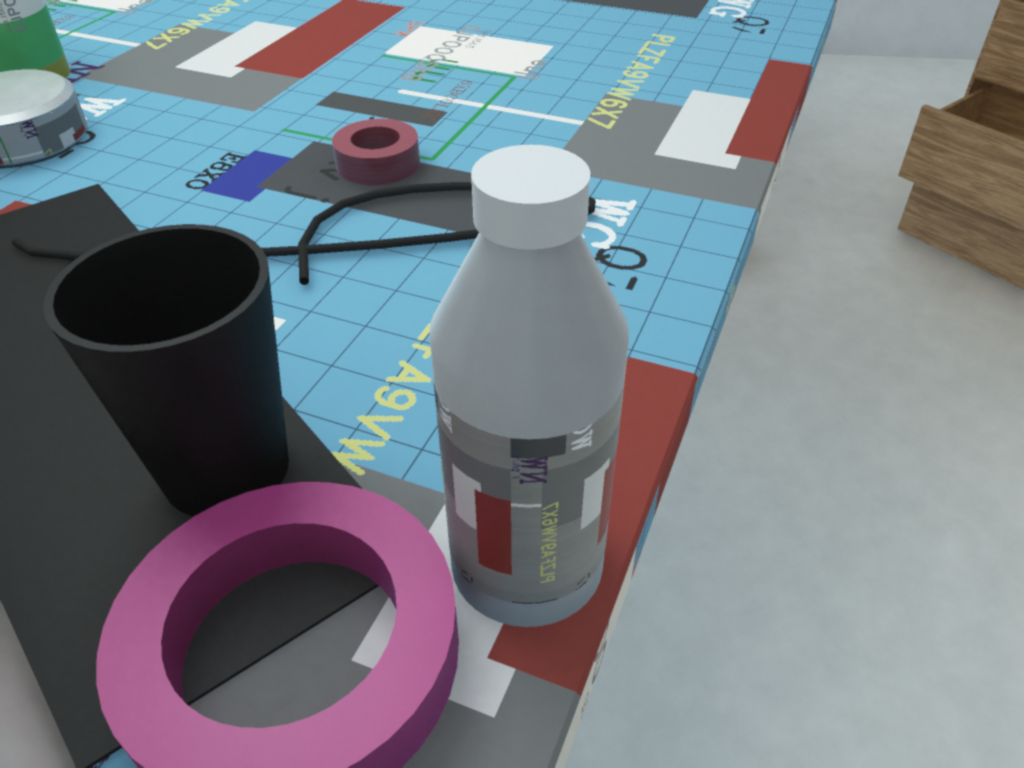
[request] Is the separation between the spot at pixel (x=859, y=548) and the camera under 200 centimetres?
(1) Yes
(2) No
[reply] (1)
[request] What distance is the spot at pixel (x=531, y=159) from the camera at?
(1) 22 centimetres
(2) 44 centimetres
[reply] (1)
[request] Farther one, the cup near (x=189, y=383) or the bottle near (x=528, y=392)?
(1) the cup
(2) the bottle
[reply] (1)
